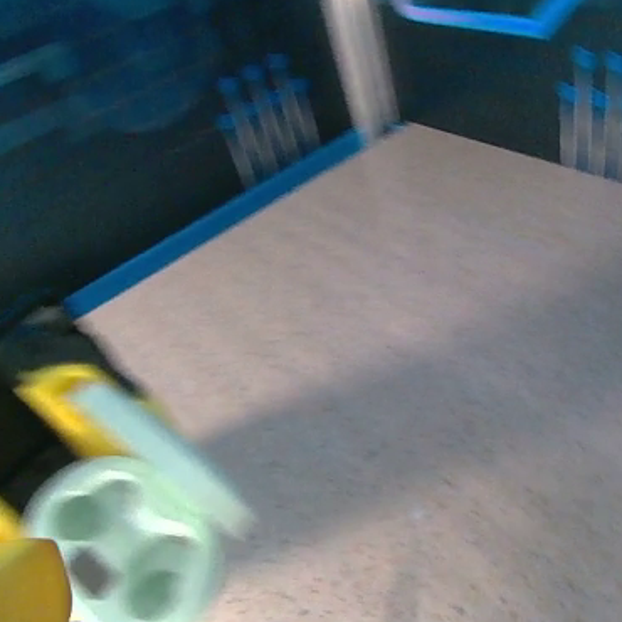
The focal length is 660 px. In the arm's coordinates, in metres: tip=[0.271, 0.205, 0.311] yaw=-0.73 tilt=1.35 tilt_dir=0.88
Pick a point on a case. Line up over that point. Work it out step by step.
Case: at (121, 567)
Spot straight below the gripper: below the image
Error right in the image ~ -0.084 m
Error up in the image ~ 0.046 m
Image right, in the arm's axes = (cos(yaw), sin(yaw)) = (cos(-0.73), sin(-0.73)) = (0.745, -0.667)
Image up, in the arm's axes = (-sin(yaw), cos(yaw)) = (0.667, 0.745)
Move = error right * image right + error up * image up = -0.084 * (0.745, -0.667) + 0.046 * (0.667, 0.745) = (-0.032, 0.090) m
New position = tip + move = (0.271, 0.205) + (-0.032, 0.090) = (0.239, 0.295) m
Length of the move = sqrt((-0.032)**2 + 0.090**2) = 0.096 m
Lined up before the move (within 0.02 m)? 0.096 >= 0.02, so no
